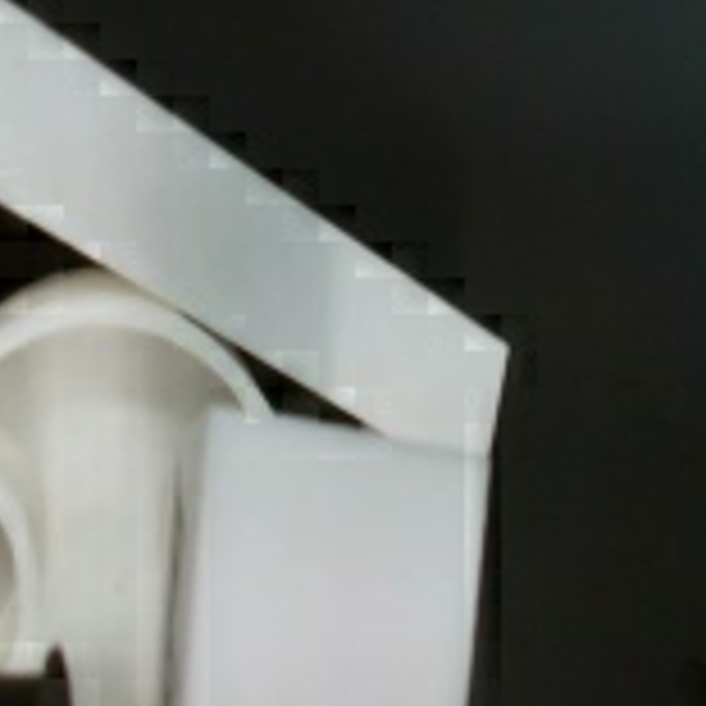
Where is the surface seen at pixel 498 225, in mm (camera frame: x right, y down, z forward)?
(40, -20, 198)

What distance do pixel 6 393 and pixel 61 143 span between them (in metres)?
0.037

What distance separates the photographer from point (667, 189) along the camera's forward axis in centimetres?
21.5

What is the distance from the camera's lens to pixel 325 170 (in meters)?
0.181

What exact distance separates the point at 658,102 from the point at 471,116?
0.059 metres

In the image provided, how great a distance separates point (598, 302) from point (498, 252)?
3.4cm

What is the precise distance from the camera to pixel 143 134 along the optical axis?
5.42 inches

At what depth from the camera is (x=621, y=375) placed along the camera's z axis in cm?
21.5

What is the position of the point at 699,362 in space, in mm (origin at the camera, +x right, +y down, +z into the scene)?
(105, 2, 223)

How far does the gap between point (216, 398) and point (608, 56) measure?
122 millimetres

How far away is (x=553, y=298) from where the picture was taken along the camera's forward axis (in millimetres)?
205

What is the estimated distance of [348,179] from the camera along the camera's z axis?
183mm

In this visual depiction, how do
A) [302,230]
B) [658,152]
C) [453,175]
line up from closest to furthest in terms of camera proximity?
[302,230]
[453,175]
[658,152]

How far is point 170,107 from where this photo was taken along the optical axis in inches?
6.61

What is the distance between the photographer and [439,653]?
88 millimetres

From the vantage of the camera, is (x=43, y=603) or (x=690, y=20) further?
(x=690, y=20)

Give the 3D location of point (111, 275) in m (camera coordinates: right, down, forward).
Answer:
(-0.050, -0.009, 0.147)

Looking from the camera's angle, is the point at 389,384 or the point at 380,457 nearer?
the point at 380,457

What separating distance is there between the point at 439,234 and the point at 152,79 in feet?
0.252

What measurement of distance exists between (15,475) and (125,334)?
0.089ft

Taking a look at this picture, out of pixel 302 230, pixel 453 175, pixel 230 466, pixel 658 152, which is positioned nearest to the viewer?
pixel 230 466

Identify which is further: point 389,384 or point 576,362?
point 576,362

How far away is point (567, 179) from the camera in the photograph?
0.668 feet
